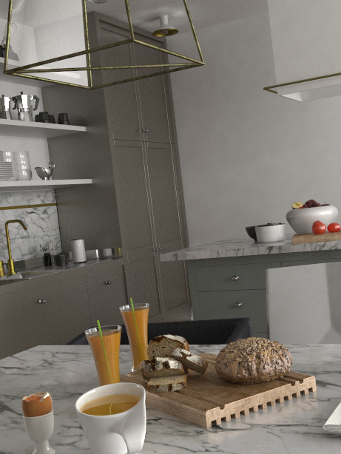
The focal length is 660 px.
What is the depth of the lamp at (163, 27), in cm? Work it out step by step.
Edge pixels: (152, 32), (177, 32)
Real size ≈ 19.0 cm
Size in pixels = 177 - 152 = 25 px
Depth = focal length * real size / size in pixels = 660 * 19.0 / 25 = 501.6 cm
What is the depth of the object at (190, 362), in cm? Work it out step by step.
Edge pixels: (171, 351), (206, 369)
Real size ≈ 8.0 cm
Size in pixels = sqrt((206 - 171)^2 + (369 - 351)^2) = 39 px
Depth = focal length * real size / size in pixels = 660 * 8.0 / 39 = 135.4 cm
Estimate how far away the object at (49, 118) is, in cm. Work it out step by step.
Edge pixels: (34, 116), (68, 119)
Real size ≈ 23.4 cm
Size in pixels = sqrt((68 - 34)^2 + (119 - 116)^2) = 34 px
Depth = focal length * real size / size in pixels = 660 * 23.4 / 34 = 454.2 cm
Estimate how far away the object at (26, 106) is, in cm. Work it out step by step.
Edge pixels: (9, 104), (38, 104)
Real size ≈ 18.7 cm
Size in pixels = 38 - 9 = 29 px
Depth = focal length * real size / size in pixels = 660 * 18.7 / 29 = 425.6 cm
